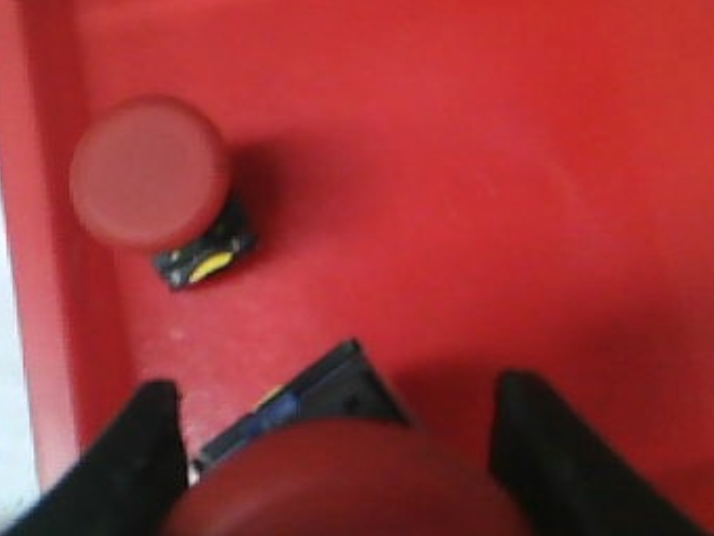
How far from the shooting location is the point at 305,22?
328 millimetres

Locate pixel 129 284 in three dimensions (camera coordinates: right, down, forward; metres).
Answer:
(-0.069, 0.005, 0.313)

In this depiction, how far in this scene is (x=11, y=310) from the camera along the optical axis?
0.32 metres

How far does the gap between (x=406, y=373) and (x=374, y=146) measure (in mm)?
71

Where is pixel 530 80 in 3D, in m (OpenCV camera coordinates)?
(0.055, -0.060, 0.328)

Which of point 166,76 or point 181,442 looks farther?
point 166,76

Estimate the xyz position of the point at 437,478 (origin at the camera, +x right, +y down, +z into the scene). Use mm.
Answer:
(7, 18, 92)

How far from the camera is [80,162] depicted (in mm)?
244

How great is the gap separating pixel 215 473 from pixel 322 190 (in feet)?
0.75

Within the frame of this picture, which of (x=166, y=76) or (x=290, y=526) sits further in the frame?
(x=166, y=76)

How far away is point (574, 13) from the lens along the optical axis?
0.33 meters

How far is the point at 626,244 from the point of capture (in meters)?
0.32

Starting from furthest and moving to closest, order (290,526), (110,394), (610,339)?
(610,339) > (110,394) > (290,526)

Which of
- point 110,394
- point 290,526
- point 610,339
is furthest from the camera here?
point 610,339

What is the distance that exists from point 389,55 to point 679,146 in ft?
0.31

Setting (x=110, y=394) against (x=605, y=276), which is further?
(x=605, y=276)

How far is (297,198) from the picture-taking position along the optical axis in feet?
1.05

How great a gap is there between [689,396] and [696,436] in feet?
0.04

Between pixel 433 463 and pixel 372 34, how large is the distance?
0.829 feet

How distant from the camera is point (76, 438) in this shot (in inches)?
10.98

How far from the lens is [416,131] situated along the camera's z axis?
0.32 metres

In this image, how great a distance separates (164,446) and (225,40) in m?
0.25

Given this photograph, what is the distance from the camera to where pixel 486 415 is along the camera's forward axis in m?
0.31
